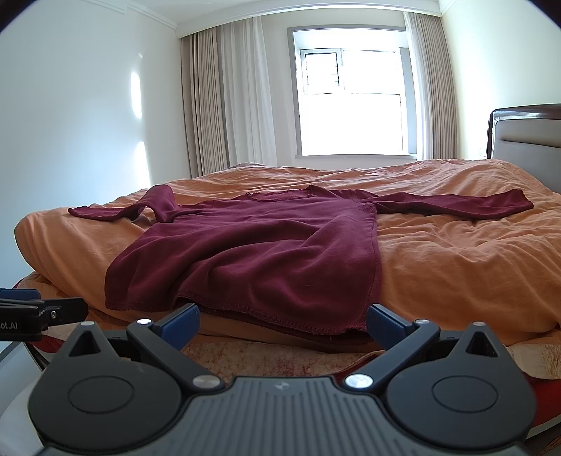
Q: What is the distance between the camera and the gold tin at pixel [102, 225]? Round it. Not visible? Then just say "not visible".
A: not visible
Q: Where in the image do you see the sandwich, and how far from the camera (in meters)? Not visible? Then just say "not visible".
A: not visible
